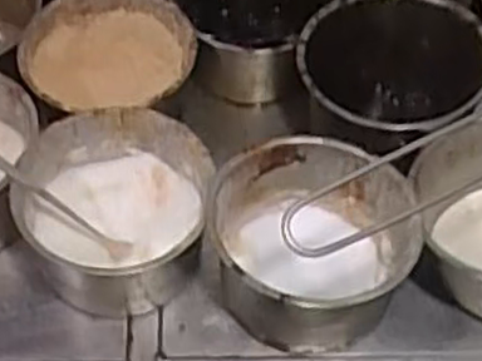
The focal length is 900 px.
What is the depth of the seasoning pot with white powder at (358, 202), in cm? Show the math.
Edge pixels: (208, 239), (423, 239)
Physical size ~ 16.4 cm
Size in pixels = 423 - 208 = 215 px
Depth = focal length * physical size / size in pixels = 900 * 16.4 / 215 = 68.7 cm
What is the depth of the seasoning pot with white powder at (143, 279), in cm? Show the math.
Edge pixels: (114, 108), (114, 319)
Physical size ~ 16.8 cm
Size in pixels = 319 - 108 = 211 px
Depth = focal length * physical size / size in pixels = 900 * 16.8 / 211 = 71.7 cm
